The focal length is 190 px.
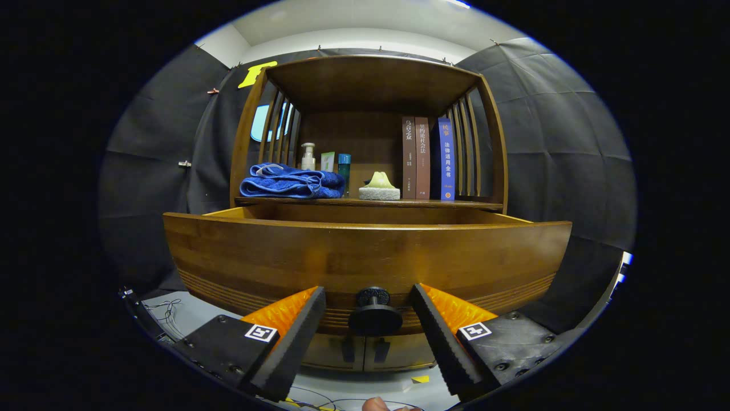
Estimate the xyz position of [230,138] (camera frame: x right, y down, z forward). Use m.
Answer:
(-0.878, -0.543, 0.840)

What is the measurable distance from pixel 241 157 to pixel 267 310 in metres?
0.341

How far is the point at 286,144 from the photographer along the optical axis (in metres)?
0.514

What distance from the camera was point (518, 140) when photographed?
62.1 cm

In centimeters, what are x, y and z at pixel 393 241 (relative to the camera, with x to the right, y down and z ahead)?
(1.6, 2.2, 12.9)

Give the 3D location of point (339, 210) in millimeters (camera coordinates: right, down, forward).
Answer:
(-55, -5, 335)

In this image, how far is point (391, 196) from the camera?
30.8 cm

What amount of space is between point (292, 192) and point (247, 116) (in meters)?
0.226

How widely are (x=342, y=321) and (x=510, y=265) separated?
0.169m

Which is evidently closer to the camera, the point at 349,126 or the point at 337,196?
the point at 337,196

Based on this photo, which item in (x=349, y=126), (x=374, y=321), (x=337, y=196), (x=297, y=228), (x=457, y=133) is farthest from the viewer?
(x=349, y=126)

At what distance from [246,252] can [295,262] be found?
4.5 cm

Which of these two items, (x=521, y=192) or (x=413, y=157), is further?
(x=521, y=192)

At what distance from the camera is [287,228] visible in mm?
125

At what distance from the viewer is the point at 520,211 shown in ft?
2.156

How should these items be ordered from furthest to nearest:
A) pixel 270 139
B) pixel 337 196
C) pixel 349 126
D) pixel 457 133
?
pixel 349 126 → pixel 457 133 → pixel 270 139 → pixel 337 196

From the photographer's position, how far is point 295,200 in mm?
293

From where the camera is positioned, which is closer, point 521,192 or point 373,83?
point 373,83

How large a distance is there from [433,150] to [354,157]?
0.896 feet

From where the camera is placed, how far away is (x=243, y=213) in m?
0.276

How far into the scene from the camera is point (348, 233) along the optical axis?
127 mm

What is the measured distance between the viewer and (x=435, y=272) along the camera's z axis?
0.440ft

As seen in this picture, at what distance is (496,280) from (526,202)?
0.772m
